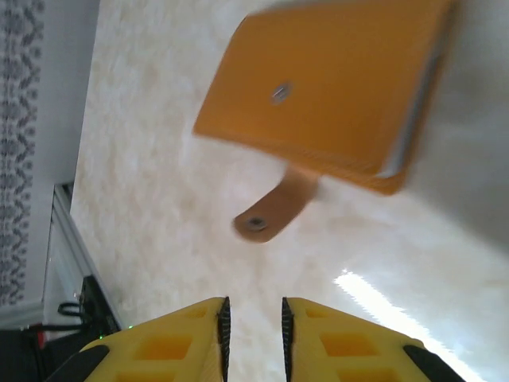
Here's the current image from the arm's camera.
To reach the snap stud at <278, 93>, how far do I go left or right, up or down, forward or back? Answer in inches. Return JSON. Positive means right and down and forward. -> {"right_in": 0, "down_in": -2, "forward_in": 3}
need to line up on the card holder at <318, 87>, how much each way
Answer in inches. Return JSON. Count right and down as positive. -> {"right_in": 1, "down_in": -2}
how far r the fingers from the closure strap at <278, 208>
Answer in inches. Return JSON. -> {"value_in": 3}
